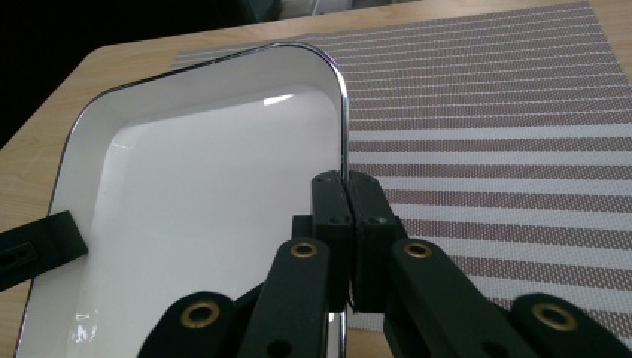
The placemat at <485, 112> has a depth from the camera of 9.8 inches.
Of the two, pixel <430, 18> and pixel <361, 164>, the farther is pixel <430, 18>.
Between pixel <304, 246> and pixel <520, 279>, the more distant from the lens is pixel <520, 279>.
